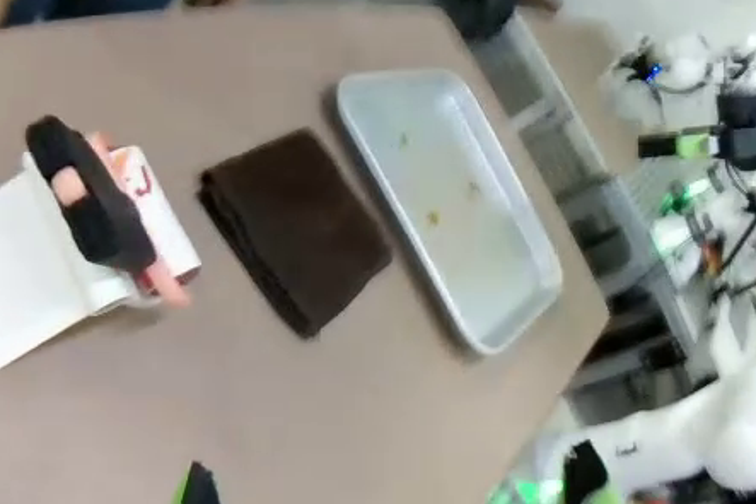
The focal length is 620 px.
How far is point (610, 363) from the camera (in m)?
2.038
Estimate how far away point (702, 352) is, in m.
1.856
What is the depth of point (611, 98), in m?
2.219
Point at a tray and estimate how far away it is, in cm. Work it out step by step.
Pixel: (418, 128)
Endpoints: (388, 72), (527, 325)
Size in pixels = √((527 − 388)² + (325 − 72)²) = 289 px
Real size ≈ 36.7 cm
Depth = focal length × real size / size in pixels = 620 × 36.7 / 289 = 78.7 cm
